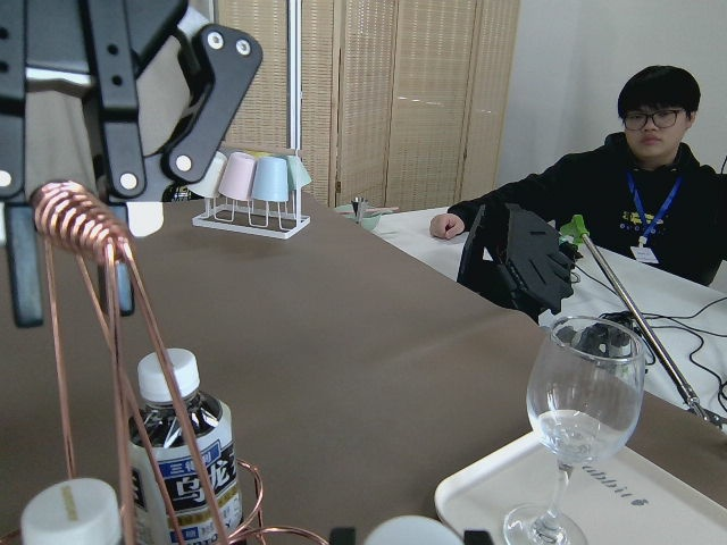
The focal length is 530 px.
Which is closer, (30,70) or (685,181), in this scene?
(30,70)

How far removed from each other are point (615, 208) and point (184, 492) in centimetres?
147.2

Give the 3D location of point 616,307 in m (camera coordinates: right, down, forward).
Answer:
(0.531, 0.077, 1.110)

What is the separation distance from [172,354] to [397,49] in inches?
80.95

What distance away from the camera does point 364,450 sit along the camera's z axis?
0.531 metres

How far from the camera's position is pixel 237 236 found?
3.599 ft

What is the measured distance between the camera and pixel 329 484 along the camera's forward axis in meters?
0.488

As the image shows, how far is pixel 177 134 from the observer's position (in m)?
0.187

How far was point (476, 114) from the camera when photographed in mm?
2442

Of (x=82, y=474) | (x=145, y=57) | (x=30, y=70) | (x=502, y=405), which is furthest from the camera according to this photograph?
(x=502, y=405)

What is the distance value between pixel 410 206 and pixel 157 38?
227.9 cm

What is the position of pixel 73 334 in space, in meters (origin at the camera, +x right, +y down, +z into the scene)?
(-0.394, 0.086, 0.709)

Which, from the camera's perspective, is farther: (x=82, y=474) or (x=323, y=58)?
(x=323, y=58)

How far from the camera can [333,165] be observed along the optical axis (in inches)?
76.52

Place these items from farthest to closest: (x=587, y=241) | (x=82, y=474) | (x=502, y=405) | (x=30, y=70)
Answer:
(x=587, y=241), (x=502, y=405), (x=82, y=474), (x=30, y=70)

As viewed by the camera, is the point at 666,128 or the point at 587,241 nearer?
the point at 587,241

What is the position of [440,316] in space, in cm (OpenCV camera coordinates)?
(11.6, 7.0, 80.9)

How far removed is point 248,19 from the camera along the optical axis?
1713 mm

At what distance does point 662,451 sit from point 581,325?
0.858ft

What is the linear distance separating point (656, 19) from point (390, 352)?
2507mm

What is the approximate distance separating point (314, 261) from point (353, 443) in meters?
0.494

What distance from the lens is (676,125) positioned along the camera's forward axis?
136.2 centimetres

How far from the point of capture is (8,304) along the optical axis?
77.3 cm
